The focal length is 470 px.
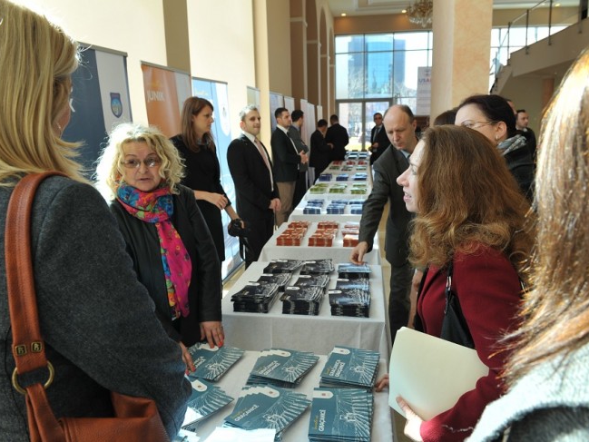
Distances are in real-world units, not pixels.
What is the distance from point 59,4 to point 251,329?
8.02 feet

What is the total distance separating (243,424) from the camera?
121 centimetres

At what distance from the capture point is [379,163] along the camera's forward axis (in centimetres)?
286

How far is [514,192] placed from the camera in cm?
132

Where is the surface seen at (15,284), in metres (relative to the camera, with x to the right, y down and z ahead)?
(-0.38, 0.09, 0.62)

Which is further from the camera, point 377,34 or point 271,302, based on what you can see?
point 377,34

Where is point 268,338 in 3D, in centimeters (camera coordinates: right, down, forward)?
(-12, 51, 203)

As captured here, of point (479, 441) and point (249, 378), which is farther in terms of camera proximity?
point (249, 378)

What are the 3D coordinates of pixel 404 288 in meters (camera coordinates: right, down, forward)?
(0.70, 0.43, 2.99)

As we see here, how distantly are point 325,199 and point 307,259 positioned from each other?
1.87 metres

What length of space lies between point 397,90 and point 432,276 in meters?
18.7

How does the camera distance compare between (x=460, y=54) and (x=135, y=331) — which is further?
(x=460, y=54)

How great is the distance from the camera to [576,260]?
0.47m

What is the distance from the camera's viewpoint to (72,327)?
660 mm

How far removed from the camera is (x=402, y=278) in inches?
116

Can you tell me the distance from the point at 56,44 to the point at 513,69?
11.7 m

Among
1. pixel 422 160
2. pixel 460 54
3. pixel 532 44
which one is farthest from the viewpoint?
pixel 532 44

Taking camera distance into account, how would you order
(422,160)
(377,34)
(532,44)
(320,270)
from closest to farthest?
(422,160) → (320,270) → (532,44) → (377,34)

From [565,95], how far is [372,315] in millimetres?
1594

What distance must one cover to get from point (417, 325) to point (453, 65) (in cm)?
314

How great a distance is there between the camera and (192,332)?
1883 mm

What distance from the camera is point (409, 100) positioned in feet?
62.5

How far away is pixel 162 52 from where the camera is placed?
406 cm
